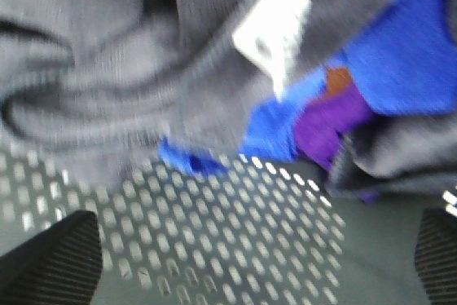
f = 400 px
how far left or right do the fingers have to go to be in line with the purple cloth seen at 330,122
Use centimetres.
4.7 to the right
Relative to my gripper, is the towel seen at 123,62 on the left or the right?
left
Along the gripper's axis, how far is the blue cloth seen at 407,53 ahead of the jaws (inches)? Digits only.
2.8
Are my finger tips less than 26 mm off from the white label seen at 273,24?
no
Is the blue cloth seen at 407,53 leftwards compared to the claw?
no
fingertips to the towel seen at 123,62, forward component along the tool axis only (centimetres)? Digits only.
7.0
